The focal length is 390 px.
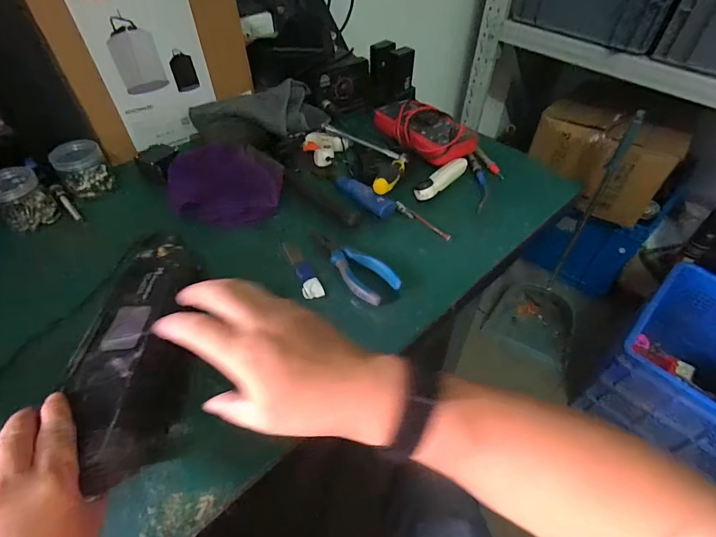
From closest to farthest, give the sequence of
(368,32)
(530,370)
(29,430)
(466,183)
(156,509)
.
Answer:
(29,430)
(156,509)
(466,183)
(368,32)
(530,370)

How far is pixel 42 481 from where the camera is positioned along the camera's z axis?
0.719ft

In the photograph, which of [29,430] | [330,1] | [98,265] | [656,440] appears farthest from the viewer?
[656,440]

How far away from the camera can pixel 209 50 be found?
0.611 metres

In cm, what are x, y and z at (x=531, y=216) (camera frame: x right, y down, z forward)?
(24.1, -7.3, 53.6)

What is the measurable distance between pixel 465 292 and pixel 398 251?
0.320 ft

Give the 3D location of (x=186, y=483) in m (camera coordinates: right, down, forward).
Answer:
(-0.143, 0.180, 0.323)

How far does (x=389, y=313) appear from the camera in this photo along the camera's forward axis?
1.415ft

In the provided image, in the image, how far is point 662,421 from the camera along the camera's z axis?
98.3cm

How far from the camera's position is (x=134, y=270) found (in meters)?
0.404

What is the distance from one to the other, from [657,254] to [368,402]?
5.493 feet

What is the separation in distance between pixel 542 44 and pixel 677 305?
919 mm

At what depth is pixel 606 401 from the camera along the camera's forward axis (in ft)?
3.555

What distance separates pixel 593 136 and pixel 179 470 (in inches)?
51.35

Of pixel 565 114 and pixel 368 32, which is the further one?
pixel 565 114

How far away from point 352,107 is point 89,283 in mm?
524

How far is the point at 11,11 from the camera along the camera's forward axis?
0.530 m

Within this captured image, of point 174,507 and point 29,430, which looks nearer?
point 29,430

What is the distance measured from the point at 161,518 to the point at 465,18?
159.0cm

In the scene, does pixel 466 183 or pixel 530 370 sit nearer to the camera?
pixel 466 183

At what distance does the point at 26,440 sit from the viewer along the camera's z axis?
9.38 inches

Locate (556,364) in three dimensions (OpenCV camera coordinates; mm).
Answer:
(702, 339, 1364)

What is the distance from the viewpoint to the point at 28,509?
21.0 cm
